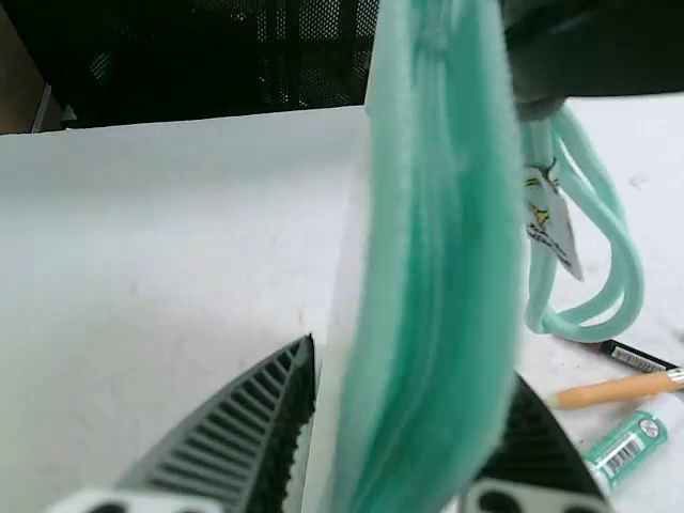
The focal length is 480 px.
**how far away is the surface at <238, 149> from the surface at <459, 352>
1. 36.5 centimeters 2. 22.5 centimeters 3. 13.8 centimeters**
1

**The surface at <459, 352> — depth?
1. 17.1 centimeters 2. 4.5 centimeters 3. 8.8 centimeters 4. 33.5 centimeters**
3

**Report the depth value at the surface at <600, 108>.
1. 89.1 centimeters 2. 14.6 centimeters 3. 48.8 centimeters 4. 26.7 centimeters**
3

